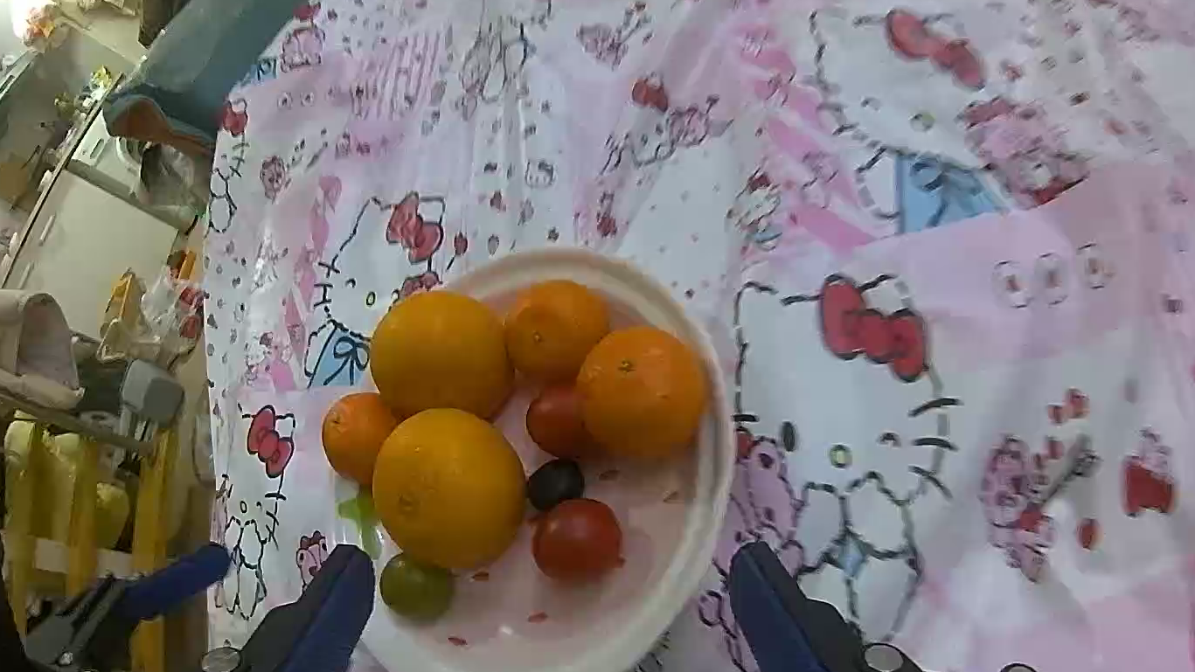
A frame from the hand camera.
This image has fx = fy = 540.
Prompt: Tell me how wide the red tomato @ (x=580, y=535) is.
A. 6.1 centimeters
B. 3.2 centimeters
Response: B

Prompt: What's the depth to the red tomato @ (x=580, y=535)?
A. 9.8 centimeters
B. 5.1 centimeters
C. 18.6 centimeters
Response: C

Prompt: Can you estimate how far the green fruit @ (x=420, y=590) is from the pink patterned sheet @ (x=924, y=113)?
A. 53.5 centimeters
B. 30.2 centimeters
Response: B

